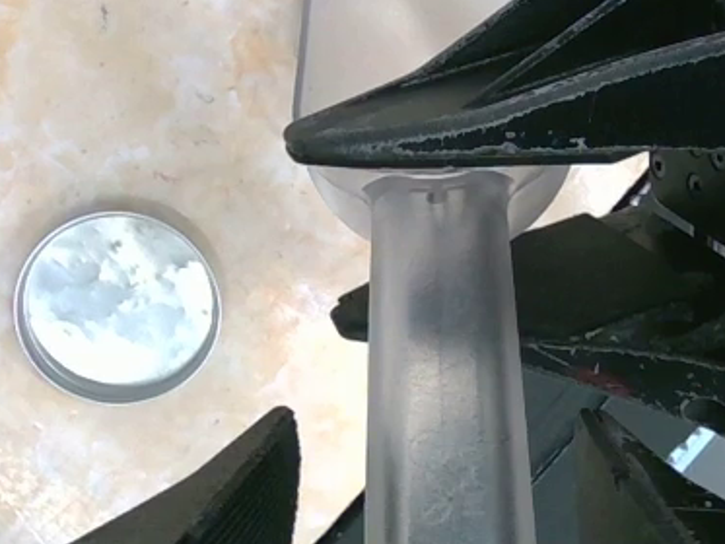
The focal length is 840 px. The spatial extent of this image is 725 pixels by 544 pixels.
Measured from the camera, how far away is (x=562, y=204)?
0.414 meters

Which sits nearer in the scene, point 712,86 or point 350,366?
point 712,86

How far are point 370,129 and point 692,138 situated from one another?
2.12 inches

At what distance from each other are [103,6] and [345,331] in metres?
0.252

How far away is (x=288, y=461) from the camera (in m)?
0.133

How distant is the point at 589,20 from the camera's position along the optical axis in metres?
0.148

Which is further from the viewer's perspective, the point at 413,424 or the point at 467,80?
the point at 467,80

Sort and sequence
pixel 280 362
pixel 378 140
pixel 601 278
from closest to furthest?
pixel 378 140 < pixel 601 278 < pixel 280 362

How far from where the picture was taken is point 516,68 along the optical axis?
14.9 centimetres

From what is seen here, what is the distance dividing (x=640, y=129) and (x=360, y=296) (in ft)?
0.235

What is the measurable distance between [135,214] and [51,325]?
2.42 inches

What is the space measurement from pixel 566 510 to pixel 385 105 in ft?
1.103

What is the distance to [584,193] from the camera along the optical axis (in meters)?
0.415

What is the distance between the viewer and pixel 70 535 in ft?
1.291

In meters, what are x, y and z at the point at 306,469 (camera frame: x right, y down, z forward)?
(-0.027, 0.097, 0.410)

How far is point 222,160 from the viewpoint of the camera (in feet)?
1.265

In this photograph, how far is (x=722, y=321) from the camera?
0.481 ft

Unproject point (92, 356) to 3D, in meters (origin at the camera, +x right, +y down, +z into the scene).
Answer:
(-0.119, 0.038, 0.384)

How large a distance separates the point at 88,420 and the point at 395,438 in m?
0.302

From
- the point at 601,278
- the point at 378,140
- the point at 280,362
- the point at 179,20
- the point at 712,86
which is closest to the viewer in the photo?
the point at 712,86

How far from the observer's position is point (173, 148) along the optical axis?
1.251 ft

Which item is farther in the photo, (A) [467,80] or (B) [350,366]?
(B) [350,366]

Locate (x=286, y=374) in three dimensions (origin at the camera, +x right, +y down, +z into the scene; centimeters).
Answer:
(-3.5, 4.9, 40.2)
